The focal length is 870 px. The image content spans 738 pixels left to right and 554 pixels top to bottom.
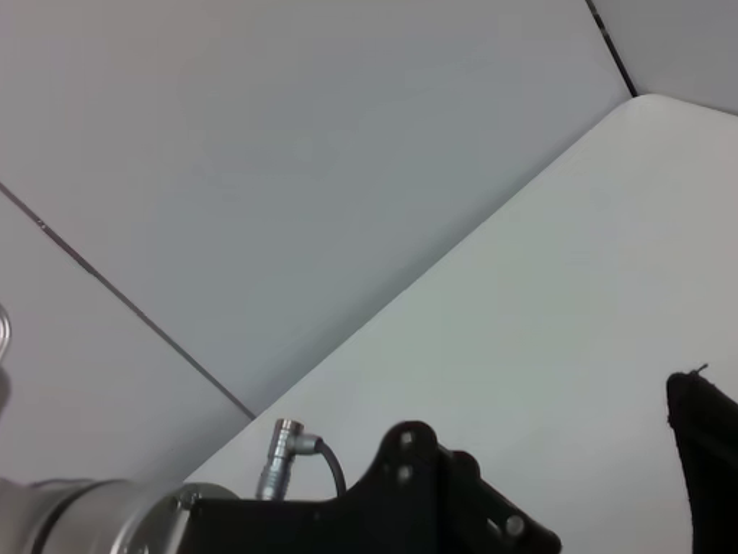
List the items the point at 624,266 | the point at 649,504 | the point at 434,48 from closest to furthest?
the point at 649,504
the point at 624,266
the point at 434,48

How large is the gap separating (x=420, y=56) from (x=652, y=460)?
1.137ft

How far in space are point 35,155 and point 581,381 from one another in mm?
375

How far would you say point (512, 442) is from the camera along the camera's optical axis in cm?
51.0

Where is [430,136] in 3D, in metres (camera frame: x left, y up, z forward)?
(-0.047, 0.109, 0.675)

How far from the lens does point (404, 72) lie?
0.649 meters

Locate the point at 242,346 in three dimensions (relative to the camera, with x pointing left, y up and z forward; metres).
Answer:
(0.098, -0.055, 0.689)

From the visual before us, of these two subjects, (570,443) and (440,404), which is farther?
(440,404)

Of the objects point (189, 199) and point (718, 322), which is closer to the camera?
point (718, 322)

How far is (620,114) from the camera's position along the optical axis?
2.271 feet

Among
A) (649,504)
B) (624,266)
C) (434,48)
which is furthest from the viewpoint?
(434,48)

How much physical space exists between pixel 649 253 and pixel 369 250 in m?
0.226

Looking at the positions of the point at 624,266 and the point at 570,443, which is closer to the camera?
the point at 570,443

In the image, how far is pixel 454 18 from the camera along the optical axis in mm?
648

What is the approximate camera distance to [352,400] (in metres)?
0.628

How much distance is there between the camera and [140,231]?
625 mm

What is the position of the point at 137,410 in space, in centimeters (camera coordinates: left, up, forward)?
(17.6, -10.2, 67.9)

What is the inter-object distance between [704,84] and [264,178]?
0.324m

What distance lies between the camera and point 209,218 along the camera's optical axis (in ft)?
2.095

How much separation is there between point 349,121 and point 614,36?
0.725 ft

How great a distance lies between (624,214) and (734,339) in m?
0.154

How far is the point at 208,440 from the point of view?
2.333ft

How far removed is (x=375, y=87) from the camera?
0.646m
